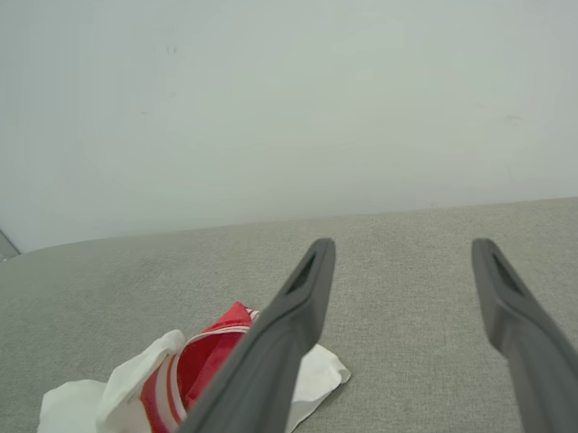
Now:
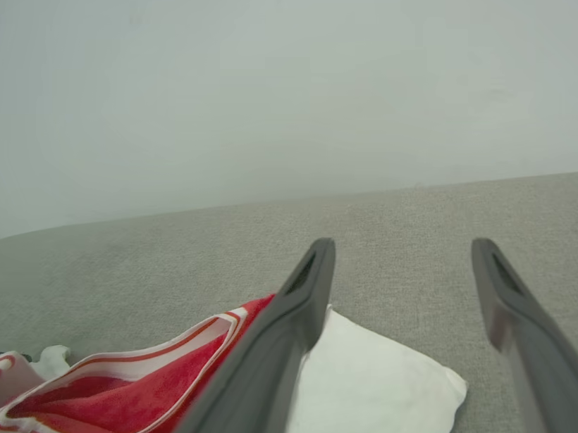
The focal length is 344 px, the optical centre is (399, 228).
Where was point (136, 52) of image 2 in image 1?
[170, 77]
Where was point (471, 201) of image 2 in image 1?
[490, 223]
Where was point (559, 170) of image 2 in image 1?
[572, 192]
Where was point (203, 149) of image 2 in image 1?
[229, 168]
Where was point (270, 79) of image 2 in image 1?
[296, 104]
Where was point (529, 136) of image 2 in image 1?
[542, 160]
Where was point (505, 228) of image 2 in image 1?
[524, 250]
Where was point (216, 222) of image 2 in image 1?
[244, 239]
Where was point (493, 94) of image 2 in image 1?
[508, 120]
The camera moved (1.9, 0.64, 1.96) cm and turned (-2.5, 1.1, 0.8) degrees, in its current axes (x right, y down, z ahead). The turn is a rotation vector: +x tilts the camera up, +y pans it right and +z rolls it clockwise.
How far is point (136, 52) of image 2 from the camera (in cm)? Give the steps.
Match in image 1: (170, 77)
Lens distortion: too large to triangulate
Estimated depth ≈ 53.5 cm
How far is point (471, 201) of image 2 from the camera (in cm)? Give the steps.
Match in image 1: (490, 223)
Lens distortion: small
Without the rotation = (490, 223) rotated by (2.5, -1.1, -0.8) degrees = (483, 207)
Parallax in x = 483 − 471 = 12 px
Pixels from centre = 483 − 399 = 84 px
Depth = (focal length × move right − pixels from centre × move ahead) ÷ parallax = (344 × 1.9 − 84 × 1.96) ÷ 12 = (653.6 − 164.64) ÷ 12 = 488.96 ÷ 12 = 40.7 cm
